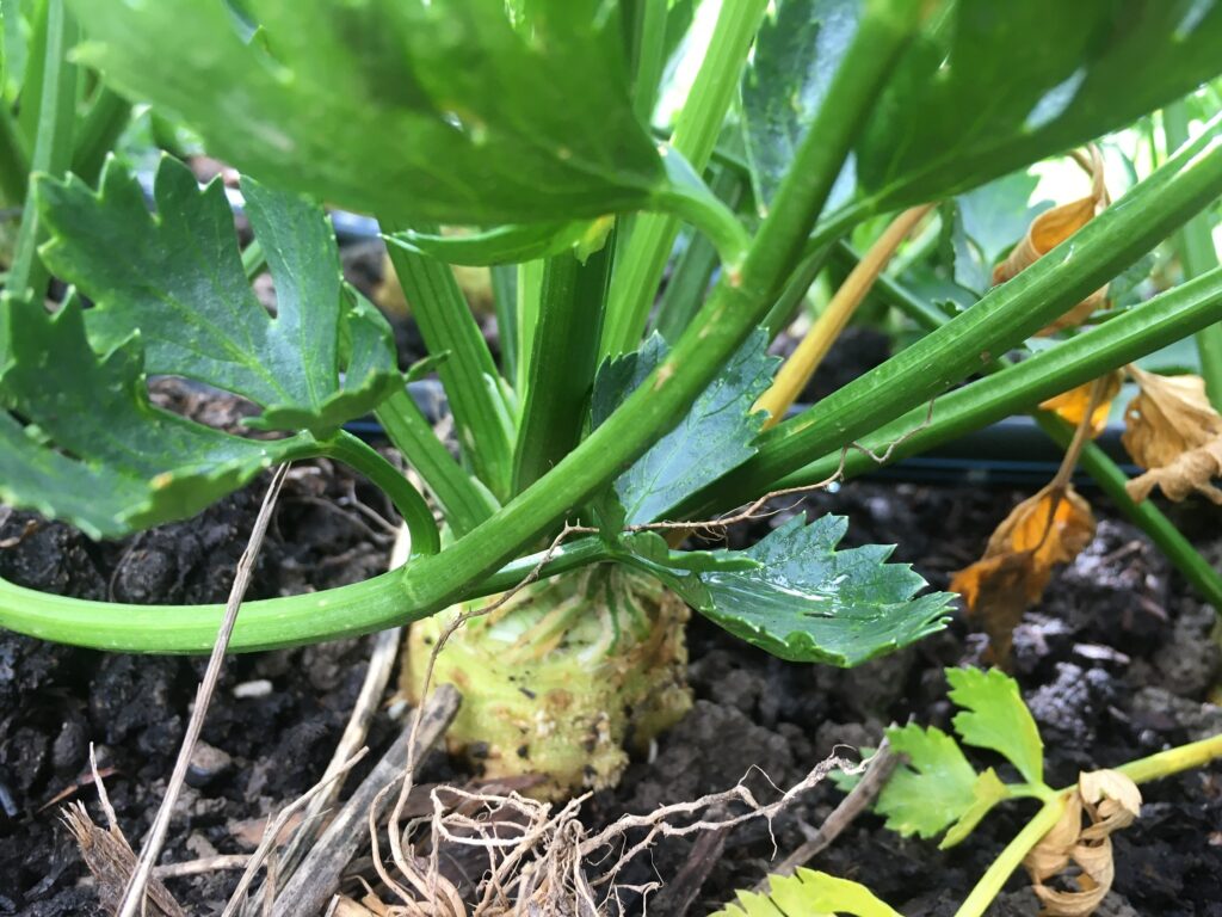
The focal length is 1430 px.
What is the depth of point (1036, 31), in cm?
20.9
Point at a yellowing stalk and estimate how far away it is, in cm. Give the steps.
Position in the image: (834, 317)
Opposite edges: (764, 424), (923, 204)
Apparent span = √((923 − 764)² + (424 − 204)²) = 271 px
Physical span ≈ 7.0 cm
Depth = focal length × physical span / apparent span = 1430 × 7.0 / 271 = 36.9 cm
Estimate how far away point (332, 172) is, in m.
0.219
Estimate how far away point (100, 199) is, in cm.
25.8
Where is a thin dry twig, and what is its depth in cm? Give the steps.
Position in the image: (352, 726)
Opposite edges: (283, 884), (411, 540)
Apparent span = √((411 − 283)² + (884 − 540)²) = 367 px
Physical span ≈ 9.0 cm
Depth = focal length × physical span / apparent span = 1430 × 9.0 / 367 = 35.1 cm
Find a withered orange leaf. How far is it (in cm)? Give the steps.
Position in the image: (1055, 237)
Opposite edges: (1040, 334), (1091, 148)
Apparent span = √((1091 − 1040)² + (334 − 148)²) = 193 px
Physical span ≈ 4.7 cm
Depth = focal length × physical span / apparent span = 1430 × 4.7 / 193 = 34.8 cm
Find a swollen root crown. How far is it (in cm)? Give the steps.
Position in the image: (561, 677)
Opposite edges: (414, 700), (685, 648)
Apparent span = √((685 − 414)² + (700 − 648)²) = 276 px
Physical span ≈ 6.6 cm
Depth = focal length × physical span / apparent span = 1430 × 6.6 / 276 = 34.2 cm
